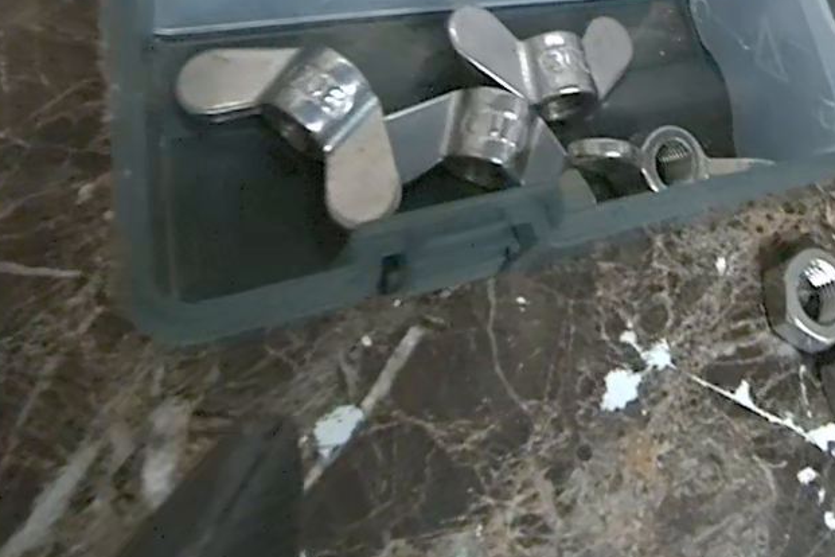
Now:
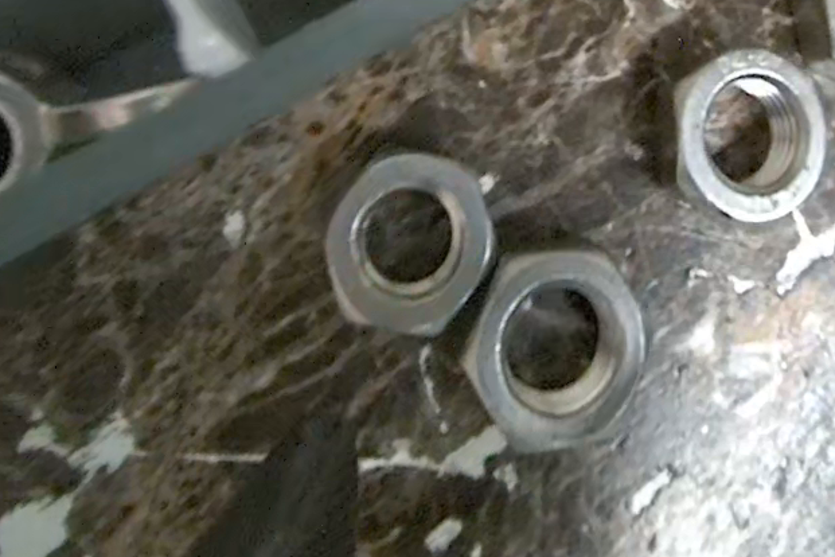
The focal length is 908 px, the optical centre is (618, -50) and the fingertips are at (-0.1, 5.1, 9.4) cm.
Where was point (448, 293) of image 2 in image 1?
out of view
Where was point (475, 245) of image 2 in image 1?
out of view
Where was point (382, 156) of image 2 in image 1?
[802, 249]
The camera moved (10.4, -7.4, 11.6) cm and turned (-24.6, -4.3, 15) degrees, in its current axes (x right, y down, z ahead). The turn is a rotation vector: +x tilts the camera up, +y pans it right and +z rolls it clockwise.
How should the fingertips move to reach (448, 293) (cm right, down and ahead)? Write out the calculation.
Same point in image 1: out of view, so can't triangulate
Estimated depth ≈ 12.1 cm
Right of the camera ≈ -2.3 cm
Down from the camera ≈ 4.3 cm
From the fingertips = (right, down, depth) − fingertips = (-2.3, 4.3, 12.1) − (-0.1, 5.1, 9.4) = (-2.2, -0.8, 2.7) cm
Would the fingertips close on that exact spot? no
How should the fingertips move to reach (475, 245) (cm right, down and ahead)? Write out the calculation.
Same point in image 1: out of view, so can't triangulate
Estimated depth ≈ 12.3 cm
Right of the camera ≈ -1.9 cm
Down from the camera ≈ 3.7 cm
From the fingertips = (right, down, depth) − fingertips = (-1.9, 3.7, 12.3) − (-0.1, 5.1, 9.4) = (-1.8, -1.4, 2.9) cm
Would the fingertips close on that exact spot? no
